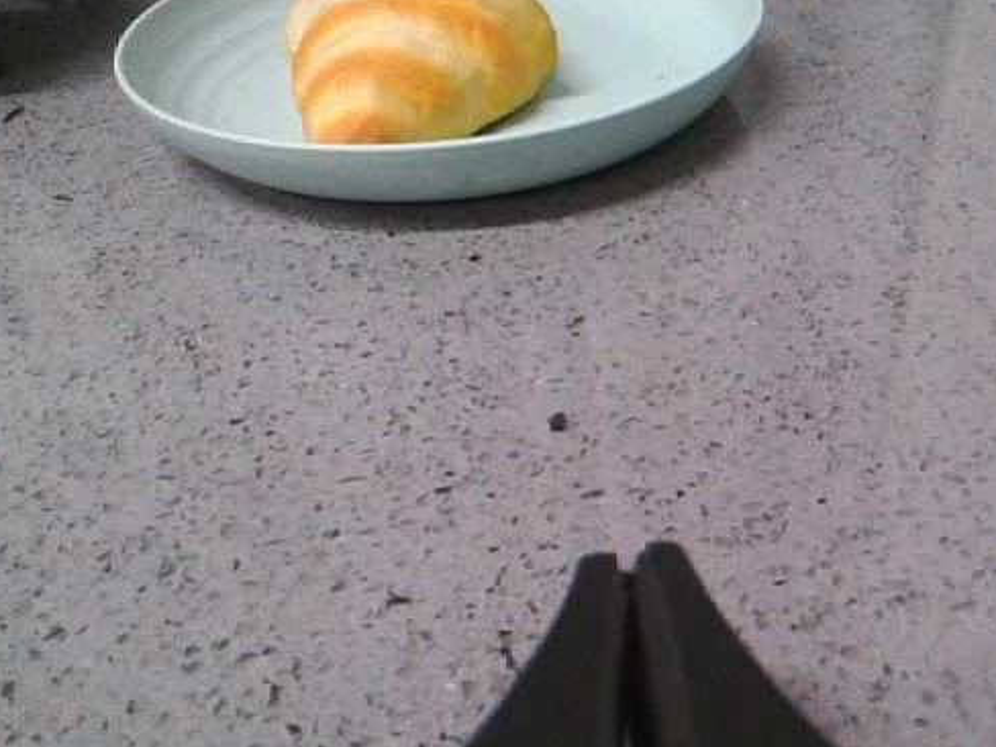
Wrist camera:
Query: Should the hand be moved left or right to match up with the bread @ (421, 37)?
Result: Left
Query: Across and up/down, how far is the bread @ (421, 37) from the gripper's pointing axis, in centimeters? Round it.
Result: 6 centimeters to the left, then 5 centimeters up
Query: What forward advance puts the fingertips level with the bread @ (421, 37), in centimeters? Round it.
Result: 20 centimeters
